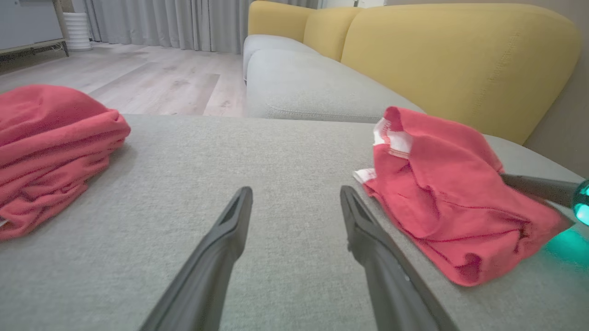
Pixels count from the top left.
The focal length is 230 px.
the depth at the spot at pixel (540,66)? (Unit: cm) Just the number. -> 56.4
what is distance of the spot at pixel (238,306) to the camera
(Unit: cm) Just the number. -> 13.7
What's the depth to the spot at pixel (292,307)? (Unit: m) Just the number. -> 0.141
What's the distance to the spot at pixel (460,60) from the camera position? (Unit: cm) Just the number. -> 66.5
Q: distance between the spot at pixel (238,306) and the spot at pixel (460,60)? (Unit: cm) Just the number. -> 86.9
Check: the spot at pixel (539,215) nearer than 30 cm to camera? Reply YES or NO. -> YES
